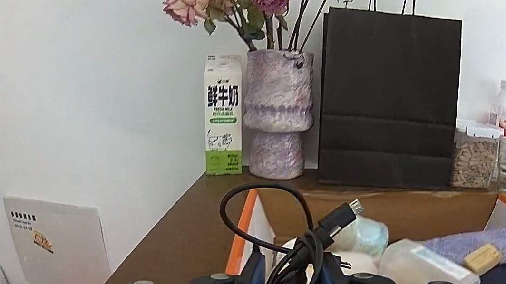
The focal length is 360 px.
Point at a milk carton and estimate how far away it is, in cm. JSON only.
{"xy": [222, 68], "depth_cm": 65.9}
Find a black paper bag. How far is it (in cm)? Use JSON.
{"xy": [389, 68], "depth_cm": 62.4}
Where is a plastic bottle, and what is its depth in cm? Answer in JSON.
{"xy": [502, 115], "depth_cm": 68.2}
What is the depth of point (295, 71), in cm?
62.6
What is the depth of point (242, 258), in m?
0.287
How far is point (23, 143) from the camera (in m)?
0.843
